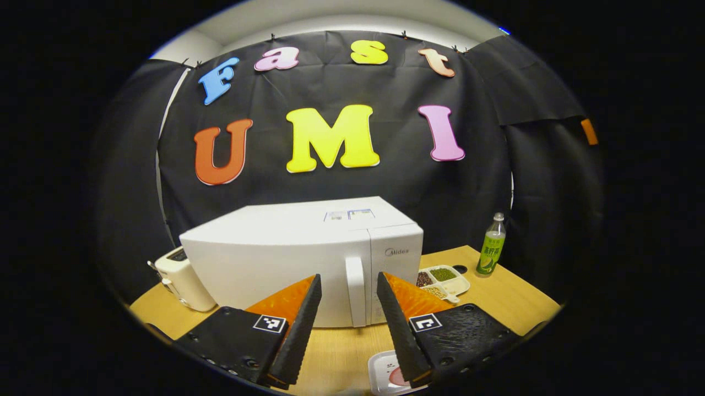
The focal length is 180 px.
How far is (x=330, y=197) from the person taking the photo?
2.087 ft

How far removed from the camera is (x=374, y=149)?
0.633 metres

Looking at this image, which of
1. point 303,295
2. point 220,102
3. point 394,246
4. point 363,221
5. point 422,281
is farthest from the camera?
point 220,102

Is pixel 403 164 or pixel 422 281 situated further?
pixel 403 164

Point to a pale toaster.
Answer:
(182,280)

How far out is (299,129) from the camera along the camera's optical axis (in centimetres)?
59.6

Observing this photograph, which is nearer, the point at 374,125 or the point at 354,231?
the point at 354,231

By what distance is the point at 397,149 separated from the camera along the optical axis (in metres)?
0.633

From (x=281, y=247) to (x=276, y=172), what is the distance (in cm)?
47.8

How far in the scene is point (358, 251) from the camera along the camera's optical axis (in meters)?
0.209

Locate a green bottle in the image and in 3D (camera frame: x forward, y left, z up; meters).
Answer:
[492,247], at (0.321, -0.355, -0.135)

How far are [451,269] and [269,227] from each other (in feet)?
1.553

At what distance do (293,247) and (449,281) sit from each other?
15.55 inches

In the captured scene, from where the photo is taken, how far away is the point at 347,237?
20.9cm

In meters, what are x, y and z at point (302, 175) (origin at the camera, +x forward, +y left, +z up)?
(0.617, 0.177, 0.102)

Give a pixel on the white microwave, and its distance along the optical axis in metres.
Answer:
(286, 258), 0.204 metres

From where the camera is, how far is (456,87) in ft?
1.934

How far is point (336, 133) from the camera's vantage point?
61.4 cm

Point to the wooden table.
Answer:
[341,352]

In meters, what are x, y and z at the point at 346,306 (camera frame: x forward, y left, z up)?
(0.230, 0.006, -0.189)

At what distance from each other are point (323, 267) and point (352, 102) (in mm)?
673
